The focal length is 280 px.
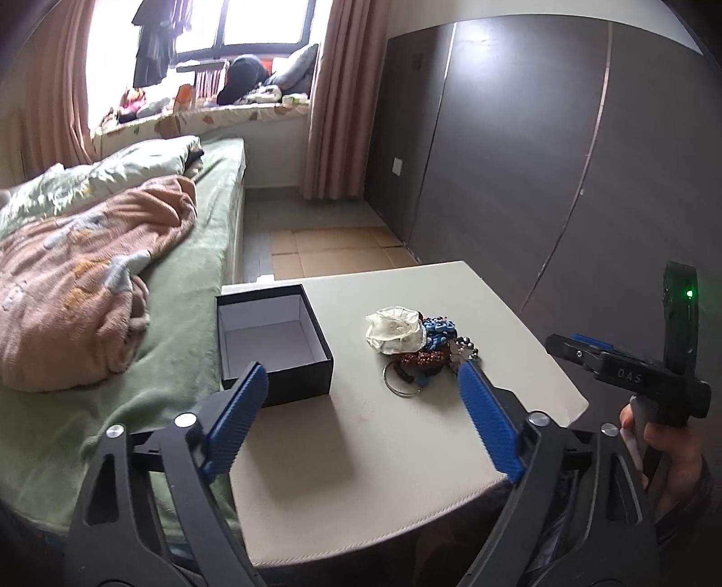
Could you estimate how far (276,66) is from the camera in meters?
1.782

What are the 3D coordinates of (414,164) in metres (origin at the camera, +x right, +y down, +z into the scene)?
(0.271, -0.636, 1.287)

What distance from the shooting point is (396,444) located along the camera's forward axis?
0.245 meters

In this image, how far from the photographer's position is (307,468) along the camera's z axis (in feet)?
0.697

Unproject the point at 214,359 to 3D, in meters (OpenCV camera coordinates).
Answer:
(-0.181, 0.085, 0.300)

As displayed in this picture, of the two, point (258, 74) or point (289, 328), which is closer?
point (289, 328)

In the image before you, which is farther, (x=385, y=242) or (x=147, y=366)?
(x=385, y=242)

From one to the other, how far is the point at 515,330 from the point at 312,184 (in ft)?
5.178

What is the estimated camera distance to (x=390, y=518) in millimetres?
181

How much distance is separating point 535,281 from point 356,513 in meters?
0.799

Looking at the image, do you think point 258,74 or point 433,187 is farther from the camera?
point 258,74

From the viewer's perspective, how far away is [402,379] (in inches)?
12.28

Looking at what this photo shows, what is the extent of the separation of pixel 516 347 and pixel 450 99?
108.0 cm

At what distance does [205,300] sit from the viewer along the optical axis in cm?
36.9

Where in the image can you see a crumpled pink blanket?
[77, 280]

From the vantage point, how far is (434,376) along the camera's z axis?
320 mm

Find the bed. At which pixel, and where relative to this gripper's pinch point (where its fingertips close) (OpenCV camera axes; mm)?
(190, 289), offset (-267, -35, 245)

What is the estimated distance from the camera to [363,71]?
51.17 inches

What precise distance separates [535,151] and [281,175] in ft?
5.085
